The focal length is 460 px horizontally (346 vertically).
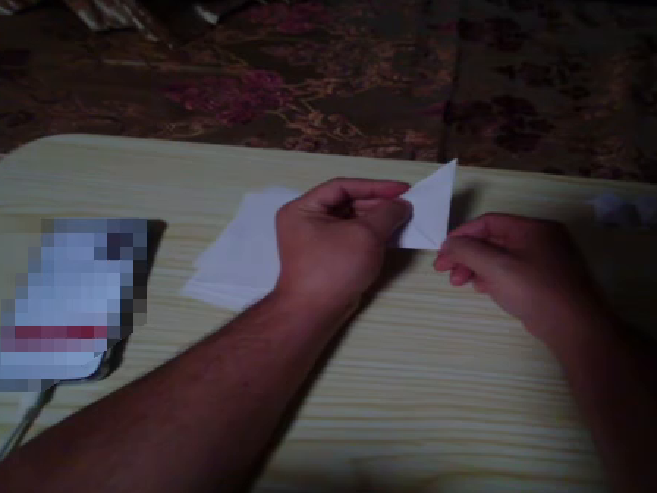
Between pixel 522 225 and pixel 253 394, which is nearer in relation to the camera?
pixel 253 394

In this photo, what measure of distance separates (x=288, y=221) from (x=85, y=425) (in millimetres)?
168

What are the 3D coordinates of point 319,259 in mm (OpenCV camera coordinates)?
(-4, 10, 277)

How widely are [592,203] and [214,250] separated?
1.079 feet

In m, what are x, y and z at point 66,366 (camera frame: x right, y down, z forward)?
(-0.160, 0.098, 0.310)

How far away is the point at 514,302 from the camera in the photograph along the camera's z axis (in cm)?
26.7

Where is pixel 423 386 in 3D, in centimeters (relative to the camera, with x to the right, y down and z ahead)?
(6.2, 11.9, 30.0)

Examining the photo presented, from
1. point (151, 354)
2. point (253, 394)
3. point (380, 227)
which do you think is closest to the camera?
point (253, 394)

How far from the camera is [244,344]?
256 millimetres

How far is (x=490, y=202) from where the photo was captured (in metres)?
0.401

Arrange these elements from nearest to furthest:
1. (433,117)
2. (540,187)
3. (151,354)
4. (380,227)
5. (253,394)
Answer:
(253,394), (380,227), (151,354), (540,187), (433,117)

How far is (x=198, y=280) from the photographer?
36.0cm

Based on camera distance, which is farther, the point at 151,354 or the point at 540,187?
the point at 540,187

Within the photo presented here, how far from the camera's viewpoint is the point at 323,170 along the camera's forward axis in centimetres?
44.5

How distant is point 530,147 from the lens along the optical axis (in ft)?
2.393

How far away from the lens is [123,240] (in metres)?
0.363

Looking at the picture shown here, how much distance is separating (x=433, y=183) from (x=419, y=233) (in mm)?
47

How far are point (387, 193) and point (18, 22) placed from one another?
1.097 meters

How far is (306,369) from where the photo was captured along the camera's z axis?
0.282 m

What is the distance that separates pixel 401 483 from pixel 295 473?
0.060 meters

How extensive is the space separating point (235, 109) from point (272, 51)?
0.269 m

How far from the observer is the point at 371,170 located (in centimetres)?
44.3
